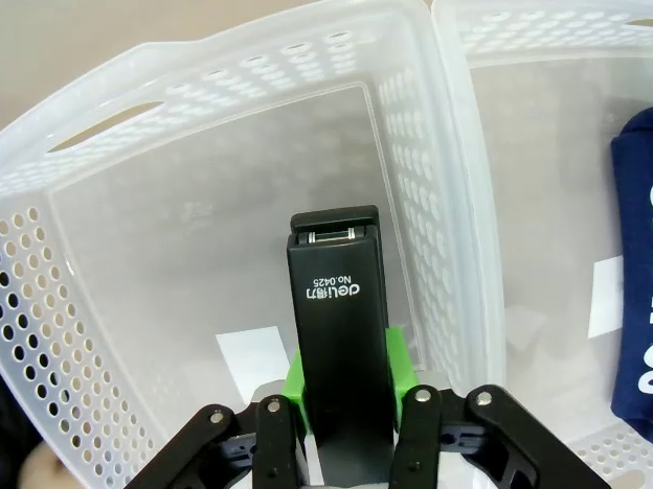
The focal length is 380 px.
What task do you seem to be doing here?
Moving a stapler into or out of a bin

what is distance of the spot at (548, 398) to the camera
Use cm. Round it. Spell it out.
Twenty centimetres

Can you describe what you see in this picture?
A gripper with green fingertips holds a black stapler over a translucent perforated bin, next to another bin with a dark blue item that has white markings.

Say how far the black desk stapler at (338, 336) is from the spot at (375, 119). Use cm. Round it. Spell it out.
Nine centimetres

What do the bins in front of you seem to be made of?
Translucent white plastic

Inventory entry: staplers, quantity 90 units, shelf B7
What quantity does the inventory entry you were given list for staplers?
90 units

